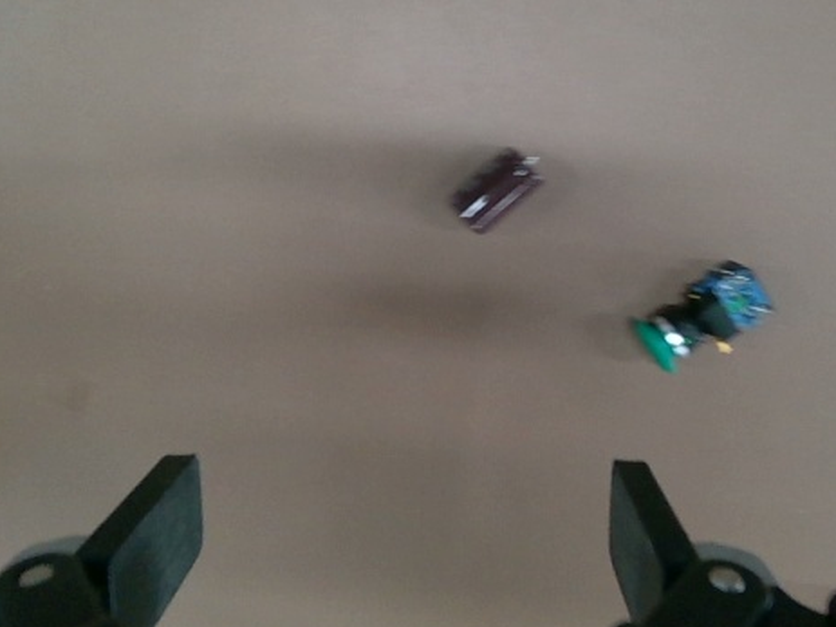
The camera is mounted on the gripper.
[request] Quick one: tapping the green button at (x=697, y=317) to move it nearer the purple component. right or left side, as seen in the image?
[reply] Right
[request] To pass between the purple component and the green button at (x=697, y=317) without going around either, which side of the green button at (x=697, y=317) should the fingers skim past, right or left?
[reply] Left
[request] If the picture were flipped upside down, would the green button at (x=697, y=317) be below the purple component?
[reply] No
